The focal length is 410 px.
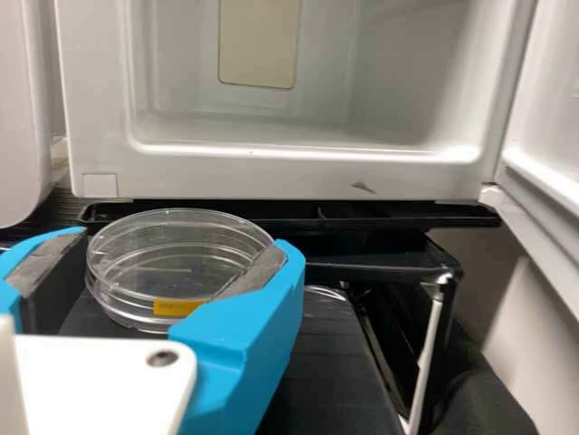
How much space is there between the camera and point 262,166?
11.32 inches

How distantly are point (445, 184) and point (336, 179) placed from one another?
0.317 feet

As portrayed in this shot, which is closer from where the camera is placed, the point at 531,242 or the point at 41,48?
the point at 531,242

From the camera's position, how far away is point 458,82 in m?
0.355

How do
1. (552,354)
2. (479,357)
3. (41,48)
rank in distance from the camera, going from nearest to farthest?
(41,48) → (552,354) → (479,357)

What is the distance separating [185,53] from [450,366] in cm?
45.2

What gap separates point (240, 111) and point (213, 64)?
0.066 metres

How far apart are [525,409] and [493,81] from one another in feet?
0.891

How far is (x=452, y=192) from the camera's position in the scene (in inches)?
13.32

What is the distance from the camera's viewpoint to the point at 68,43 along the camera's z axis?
23.3 centimetres

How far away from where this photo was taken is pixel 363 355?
0.196 meters

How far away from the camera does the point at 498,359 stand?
0.389 metres

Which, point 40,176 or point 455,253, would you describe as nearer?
point 40,176

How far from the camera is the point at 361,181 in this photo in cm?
31.3

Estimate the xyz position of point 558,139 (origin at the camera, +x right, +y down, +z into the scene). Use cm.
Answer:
(14.6, -4.2, 22.1)

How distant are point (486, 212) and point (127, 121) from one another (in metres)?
0.294

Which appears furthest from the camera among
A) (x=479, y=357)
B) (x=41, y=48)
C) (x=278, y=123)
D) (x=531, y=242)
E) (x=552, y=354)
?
(x=278, y=123)

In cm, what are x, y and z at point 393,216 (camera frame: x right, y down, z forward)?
(8.4, 0.0, 32.6)

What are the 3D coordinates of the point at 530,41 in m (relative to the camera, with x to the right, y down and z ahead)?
(0.163, -0.118, 0.275)

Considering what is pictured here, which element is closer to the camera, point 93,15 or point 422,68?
point 93,15

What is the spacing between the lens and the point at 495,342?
0.395m

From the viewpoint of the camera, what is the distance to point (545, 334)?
1.062 ft

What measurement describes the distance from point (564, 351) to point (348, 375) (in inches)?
8.46
